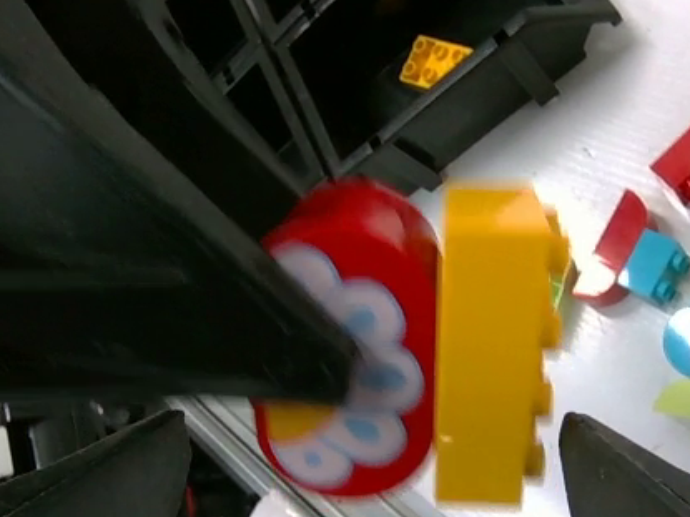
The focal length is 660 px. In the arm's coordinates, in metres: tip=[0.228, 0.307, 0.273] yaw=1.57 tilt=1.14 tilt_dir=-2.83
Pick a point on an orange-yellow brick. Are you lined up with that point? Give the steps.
Orange-yellow brick: at (502, 245)
Spot straight below the gripper: (371, 428)
Gap right in the image ≈ 0.043 m
Gap up in the image ≈ 0.030 m
Image right, in the arm's axes = (cos(yaw), sin(yaw)) = (cos(1.57), sin(1.57)) = (0.001, 1.000)
Image up, in the arm's axes = (-sin(yaw), cos(yaw)) = (-1.000, 0.001)
Move = gap right × image right + gap up × image up = 0.043 × (0.001, 1.000) + 0.030 × (-1.000, 0.001) = (-0.030, 0.043) m
Target = tip + move = (0.228, 0.307) + (-0.030, 0.043) = (0.198, 0.350) m
Distance to move = √((-0.030)² + 0.043²) = 0.052 m
Lined up (within 0.02 m)? 0.052 ≥ 0.02, so no
